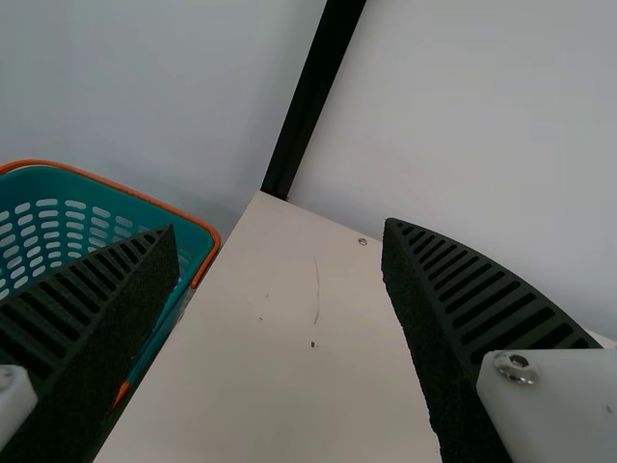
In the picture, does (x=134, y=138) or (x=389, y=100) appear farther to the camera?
(x=134, y=138)

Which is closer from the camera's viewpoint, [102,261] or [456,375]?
[456,375]

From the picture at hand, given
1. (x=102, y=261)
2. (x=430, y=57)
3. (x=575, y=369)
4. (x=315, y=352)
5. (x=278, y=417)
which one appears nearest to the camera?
(x=575, y=369)

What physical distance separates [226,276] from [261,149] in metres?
0.232

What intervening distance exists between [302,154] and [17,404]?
18.61 inches

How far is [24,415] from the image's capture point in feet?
0.210

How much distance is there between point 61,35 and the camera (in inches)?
20.43

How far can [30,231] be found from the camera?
50.5 cm

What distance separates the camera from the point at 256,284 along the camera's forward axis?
1.340 feet

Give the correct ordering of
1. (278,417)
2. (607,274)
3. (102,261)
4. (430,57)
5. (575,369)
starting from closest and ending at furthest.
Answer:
(575,369)
(102,261)
(278,417)
(430,57)
(607,274)

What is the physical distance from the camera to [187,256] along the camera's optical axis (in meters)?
0.538

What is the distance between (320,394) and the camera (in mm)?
341

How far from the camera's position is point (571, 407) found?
0.060 metres

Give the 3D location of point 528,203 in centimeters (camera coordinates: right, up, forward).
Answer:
(32.0, 3.2, 54.3)

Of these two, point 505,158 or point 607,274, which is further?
point 607,274

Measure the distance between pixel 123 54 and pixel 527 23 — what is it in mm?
514

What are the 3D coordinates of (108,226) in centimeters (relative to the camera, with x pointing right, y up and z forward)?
(-28.2, -0.1, 52.6)

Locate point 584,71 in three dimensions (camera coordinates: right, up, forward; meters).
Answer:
(0.326, 0.181, 0.440)

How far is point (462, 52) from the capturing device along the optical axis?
0.448m

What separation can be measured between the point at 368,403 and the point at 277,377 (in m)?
0.092

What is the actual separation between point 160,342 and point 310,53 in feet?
1.157

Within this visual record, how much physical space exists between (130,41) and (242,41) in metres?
0.160

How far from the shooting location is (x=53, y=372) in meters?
0.072
